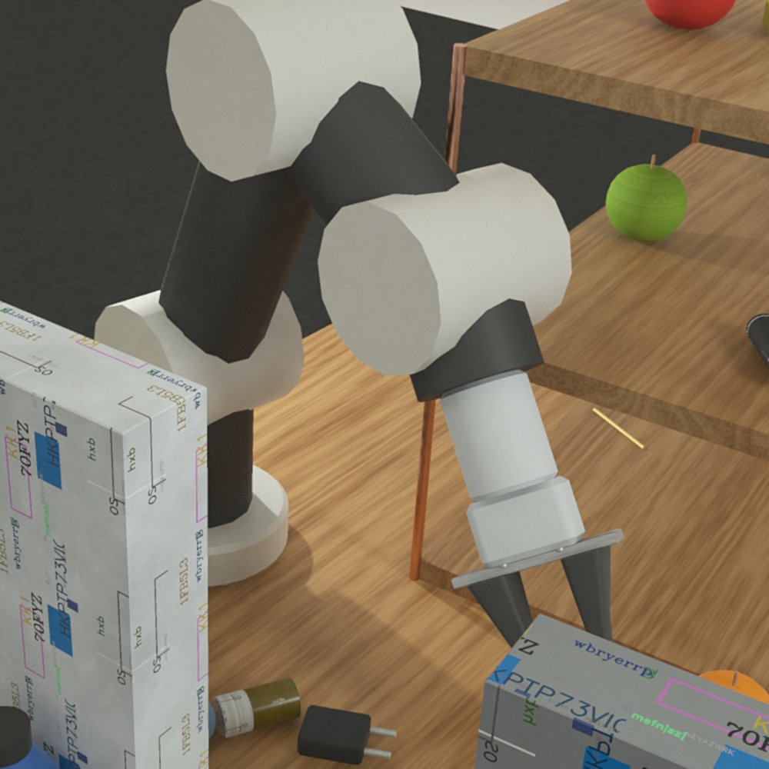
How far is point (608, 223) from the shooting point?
108.5 centimetres

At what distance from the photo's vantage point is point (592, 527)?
1044mm

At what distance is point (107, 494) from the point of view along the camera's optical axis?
600 mm

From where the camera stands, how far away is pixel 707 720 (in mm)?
594

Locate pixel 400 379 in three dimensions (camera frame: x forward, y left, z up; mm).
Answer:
(1268, -15, 5)

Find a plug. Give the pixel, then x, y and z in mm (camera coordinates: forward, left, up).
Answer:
[338,735], at (833, 28, -214)

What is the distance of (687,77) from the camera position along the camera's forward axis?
781 mm

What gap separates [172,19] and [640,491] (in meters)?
4.926

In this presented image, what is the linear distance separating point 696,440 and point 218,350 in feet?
1.534

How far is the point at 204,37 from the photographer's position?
75.2cm

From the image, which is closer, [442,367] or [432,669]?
[442,367]

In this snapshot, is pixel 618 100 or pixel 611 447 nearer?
pixel 618 100

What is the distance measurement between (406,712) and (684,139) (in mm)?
4042

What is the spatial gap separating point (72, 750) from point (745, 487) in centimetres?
61.8

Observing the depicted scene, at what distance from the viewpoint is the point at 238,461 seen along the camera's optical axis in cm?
97.2

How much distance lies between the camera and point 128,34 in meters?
5.384

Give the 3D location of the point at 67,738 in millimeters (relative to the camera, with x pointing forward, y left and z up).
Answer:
(698, 162, -181)

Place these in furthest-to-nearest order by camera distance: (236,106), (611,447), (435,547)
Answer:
(611,447)
(435,547)
(236,106)
